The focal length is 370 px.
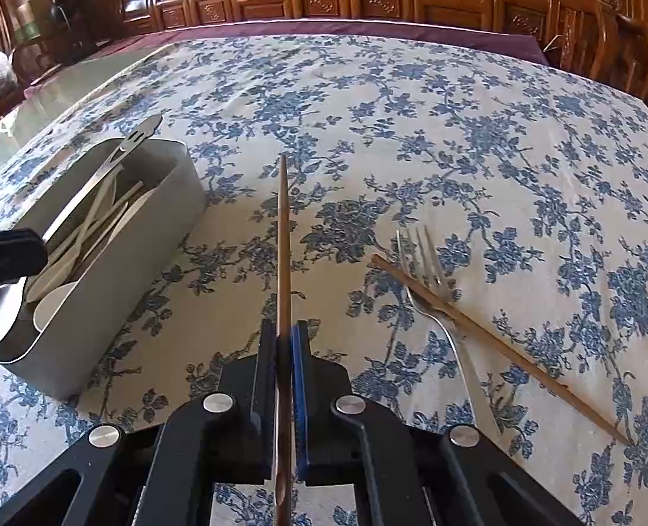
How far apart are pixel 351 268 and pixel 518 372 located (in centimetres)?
12.4

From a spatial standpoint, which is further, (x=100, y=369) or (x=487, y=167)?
(x=487, y=167)

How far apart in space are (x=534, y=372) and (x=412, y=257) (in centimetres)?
10.9

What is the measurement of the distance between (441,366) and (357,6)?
1.241 meters

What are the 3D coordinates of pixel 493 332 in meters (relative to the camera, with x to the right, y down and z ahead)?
(0.101, 0.042, 0.198)

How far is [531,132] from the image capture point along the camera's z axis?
1.081 feet

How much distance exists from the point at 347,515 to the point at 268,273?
15.6 centimetres

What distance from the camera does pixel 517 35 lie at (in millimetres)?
853

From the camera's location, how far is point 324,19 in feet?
3.378

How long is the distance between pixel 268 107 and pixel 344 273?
0.252m

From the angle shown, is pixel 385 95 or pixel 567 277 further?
pixel 385 95

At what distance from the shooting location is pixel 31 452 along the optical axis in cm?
15.3

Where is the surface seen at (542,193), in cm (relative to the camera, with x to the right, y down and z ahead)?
(19.0, -5.6, 26.9)

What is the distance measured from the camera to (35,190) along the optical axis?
1.107 ft

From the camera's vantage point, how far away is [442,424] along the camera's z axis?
0.168 meters

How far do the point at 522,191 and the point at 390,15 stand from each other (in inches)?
41.39

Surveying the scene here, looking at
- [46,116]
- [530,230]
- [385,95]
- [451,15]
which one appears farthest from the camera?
[451,15]

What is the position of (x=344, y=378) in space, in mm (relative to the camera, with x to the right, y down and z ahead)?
(6, 31, 96)

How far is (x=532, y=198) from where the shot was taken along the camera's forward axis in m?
0.266

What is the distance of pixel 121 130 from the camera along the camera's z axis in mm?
400

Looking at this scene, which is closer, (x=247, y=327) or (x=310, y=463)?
(x=310, y=463)

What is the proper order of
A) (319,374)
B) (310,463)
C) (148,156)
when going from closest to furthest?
(310,463)
(319,374)
(148,156)

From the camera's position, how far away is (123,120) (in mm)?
413
